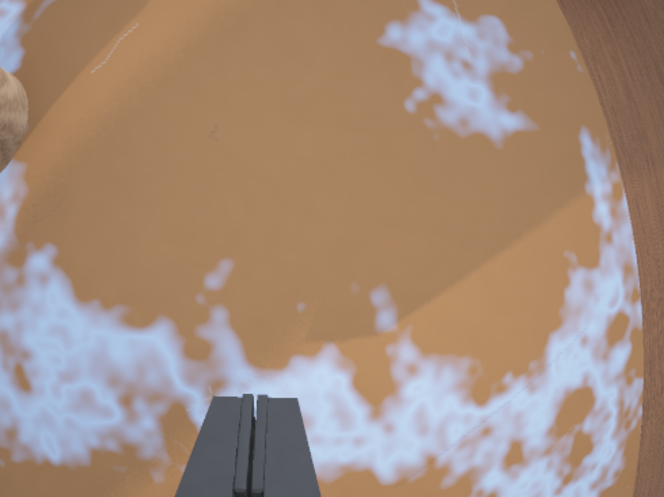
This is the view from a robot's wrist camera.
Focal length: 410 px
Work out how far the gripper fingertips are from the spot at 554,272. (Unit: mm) About 103 millimeters
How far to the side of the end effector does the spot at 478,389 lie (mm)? Right 67 millimeters
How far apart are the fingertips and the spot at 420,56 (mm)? About 111 millimeters
